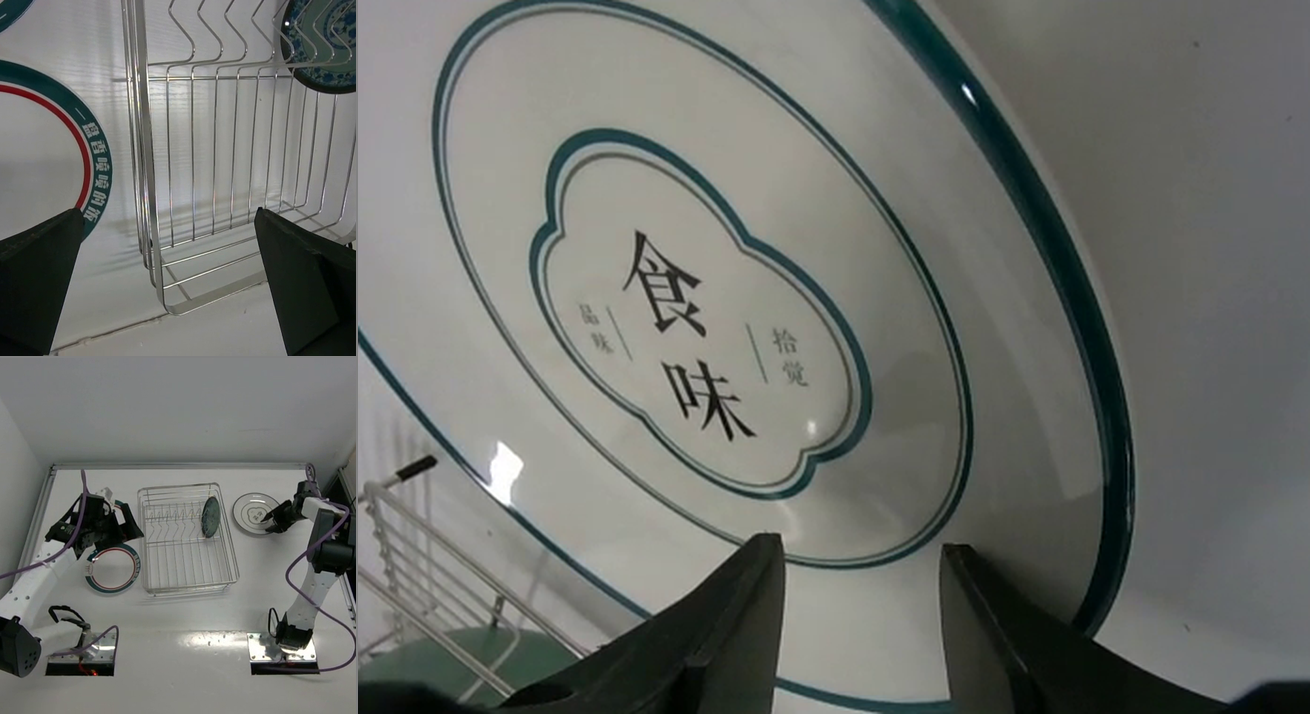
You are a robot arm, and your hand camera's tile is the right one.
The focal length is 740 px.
Robot, how far forward along the approach axis is the white plate located at (704,306) from your fingertips, in cm? Just the number.
=> 3.5
how far left-right is the white plate located at (704,306) relative to the hand
In cm, please.
=> left 2.9
